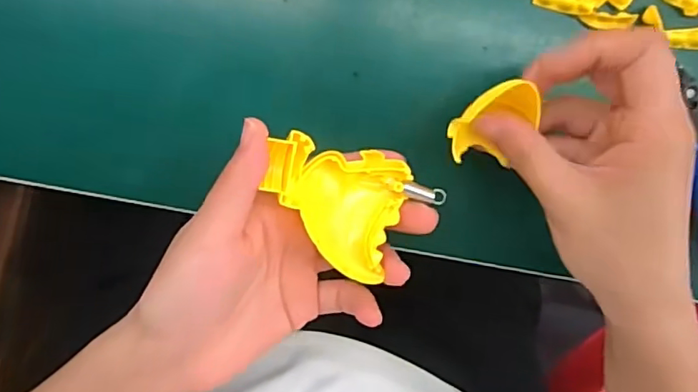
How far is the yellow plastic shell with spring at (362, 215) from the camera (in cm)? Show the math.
Endpoints: (267, 140), (445, 198)
True size ≈ 8.5 cm
Size in the image = √((445 − 267)² + (198 − 140)²) = 187 px
Focal length ≈ 550 px
Distance = focal length × true size ÷ size in the image = 550 × 8.5 ÷ 187 = 25.0 cm
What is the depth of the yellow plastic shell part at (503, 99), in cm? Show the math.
Endpoints: (455, 162), (538, 89)
True size ≈ 5.0 cm
Size in the image = √((538 − 455)² + (162 − 89)²) = 111 px
Distance = focal length × true size ÷ size in the image = 550 × 5.0 ÷ 111 = 24.8 cm
